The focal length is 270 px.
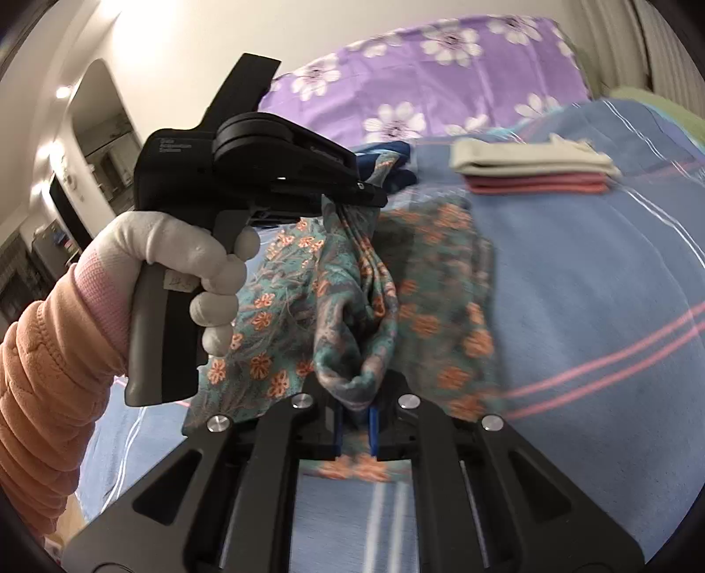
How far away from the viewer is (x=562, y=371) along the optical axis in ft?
0.406

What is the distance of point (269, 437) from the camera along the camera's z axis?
6.1 centimetres

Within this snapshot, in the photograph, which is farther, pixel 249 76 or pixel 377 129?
pixel 377 129

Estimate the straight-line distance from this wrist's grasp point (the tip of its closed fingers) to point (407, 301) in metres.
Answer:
0.089

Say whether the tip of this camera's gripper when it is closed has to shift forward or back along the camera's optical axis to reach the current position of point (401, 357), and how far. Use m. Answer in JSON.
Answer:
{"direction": "forward", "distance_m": 0.042}

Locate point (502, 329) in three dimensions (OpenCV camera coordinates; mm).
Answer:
(105, 35, 167)

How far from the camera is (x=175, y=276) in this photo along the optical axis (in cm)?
10.9

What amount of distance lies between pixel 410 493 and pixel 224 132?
0.203 meters

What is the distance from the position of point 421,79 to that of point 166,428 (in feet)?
3.848

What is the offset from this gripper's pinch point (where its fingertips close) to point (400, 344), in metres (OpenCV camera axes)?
(0.031, 0.008, 0.049)

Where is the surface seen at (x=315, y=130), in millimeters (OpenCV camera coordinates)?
(-155, -608, 981)

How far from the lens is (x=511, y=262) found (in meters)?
0.203

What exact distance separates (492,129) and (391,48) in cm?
53.6

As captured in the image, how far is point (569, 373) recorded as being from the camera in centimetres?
12.1

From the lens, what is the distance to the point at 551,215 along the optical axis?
8.71 inches

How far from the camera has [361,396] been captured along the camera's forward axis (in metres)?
0.083

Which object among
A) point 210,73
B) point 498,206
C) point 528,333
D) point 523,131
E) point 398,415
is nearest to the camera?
point 398,415

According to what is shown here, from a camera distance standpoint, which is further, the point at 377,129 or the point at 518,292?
the point at 377,129

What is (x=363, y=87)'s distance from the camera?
0.866 meters

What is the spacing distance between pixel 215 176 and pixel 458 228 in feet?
0.723

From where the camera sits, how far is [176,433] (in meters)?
0.189

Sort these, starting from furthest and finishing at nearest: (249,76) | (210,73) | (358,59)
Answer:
1. (210,73)
2. (358,59)
3. (249,76)

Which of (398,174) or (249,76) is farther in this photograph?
(398,174)

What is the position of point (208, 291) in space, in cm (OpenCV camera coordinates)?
(-6.9, 0.6, 11.7)

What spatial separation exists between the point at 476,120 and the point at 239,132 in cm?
95.4

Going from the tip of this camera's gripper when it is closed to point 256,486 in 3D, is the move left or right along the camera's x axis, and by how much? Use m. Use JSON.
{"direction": "left", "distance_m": 0.022}

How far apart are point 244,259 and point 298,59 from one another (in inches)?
51.73
